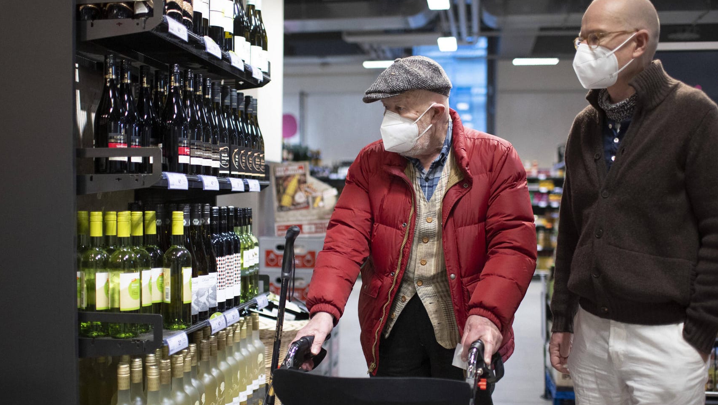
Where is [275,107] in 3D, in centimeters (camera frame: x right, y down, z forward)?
(-69, -79, 536)

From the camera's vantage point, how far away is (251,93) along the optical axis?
4.74 m

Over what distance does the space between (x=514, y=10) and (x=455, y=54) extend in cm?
436

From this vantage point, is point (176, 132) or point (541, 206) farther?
point (541, 206)

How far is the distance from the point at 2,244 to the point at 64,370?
0.45 metres

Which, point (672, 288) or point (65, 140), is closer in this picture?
point (672, 288)

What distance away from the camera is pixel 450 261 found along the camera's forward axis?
1968 millimetres

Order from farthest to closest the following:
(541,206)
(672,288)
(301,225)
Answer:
(541,206) → (301,225) → (672,288)

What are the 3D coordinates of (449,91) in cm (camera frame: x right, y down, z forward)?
(30, -36, 213)

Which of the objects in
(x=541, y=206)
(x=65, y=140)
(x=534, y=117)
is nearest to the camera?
(x=65, y=140)

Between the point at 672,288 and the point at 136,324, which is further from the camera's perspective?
the point at 136,324

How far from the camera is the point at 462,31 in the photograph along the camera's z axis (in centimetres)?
1140

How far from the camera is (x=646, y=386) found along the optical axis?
1.69 m

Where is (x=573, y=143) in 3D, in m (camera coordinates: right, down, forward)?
(0.66, -0.18, 1.97)

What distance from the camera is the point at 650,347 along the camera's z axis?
1692 mm

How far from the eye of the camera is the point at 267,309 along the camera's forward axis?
382 cm

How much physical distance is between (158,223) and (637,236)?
171 centimetres

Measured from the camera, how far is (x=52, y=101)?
2.04 meters

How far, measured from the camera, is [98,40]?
2.44 m

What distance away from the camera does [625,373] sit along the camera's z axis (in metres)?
1.73

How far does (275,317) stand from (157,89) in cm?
156

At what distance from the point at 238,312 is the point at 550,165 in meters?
13.9

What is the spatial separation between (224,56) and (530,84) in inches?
542
